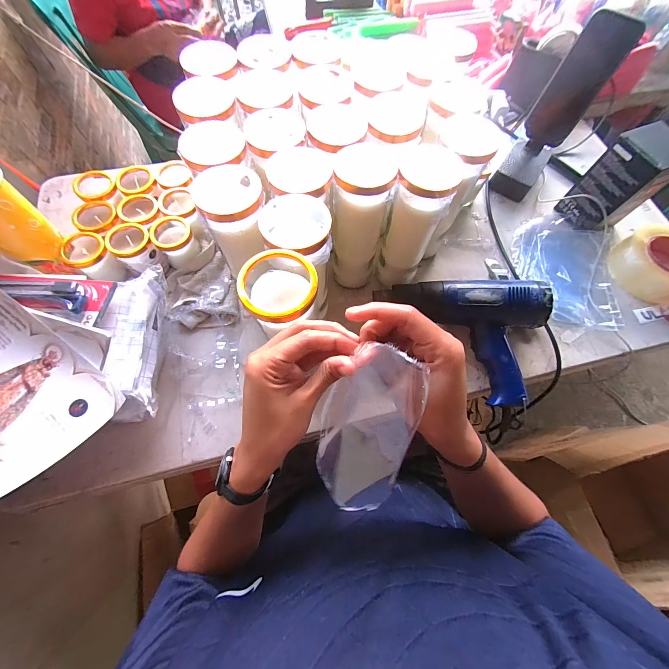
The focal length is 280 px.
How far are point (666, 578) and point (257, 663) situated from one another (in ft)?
3.31

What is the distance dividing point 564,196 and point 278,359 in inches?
26.40

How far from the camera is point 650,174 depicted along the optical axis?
0.43 m

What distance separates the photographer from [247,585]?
0.26 metres

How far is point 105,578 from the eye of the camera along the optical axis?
1.930ft

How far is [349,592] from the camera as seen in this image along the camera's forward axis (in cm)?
21.1

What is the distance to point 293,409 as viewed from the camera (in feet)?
0.71

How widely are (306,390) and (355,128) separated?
1.072 ft

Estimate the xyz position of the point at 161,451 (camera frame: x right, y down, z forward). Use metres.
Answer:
(-0.237, 0.161, 0.389)

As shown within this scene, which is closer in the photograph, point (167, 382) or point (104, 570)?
point (167, 382)

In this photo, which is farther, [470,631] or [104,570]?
[104,570]

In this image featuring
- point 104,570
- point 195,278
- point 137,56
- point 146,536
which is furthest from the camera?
point 137,56

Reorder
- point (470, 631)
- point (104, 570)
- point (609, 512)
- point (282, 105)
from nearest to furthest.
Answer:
1. point (470, 631)
2. point (282, 105)
3. point (104, 570)
4. point (609, 512)

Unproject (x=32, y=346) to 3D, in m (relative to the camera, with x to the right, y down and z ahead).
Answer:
(-0.356, 0.014, 0.333)

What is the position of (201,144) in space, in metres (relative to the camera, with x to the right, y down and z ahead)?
(-0.152, -0.217, 0.324)

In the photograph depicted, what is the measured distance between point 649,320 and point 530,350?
235 millimetres

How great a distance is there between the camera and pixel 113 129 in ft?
3.88

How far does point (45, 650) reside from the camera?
43.2 centimetres

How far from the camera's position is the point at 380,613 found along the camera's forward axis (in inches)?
7.59

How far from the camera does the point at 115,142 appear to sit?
3.869 ft

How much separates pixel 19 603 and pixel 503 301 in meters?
0.88

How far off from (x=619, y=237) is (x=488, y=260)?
278 millimetres

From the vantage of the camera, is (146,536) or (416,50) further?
(146,536)
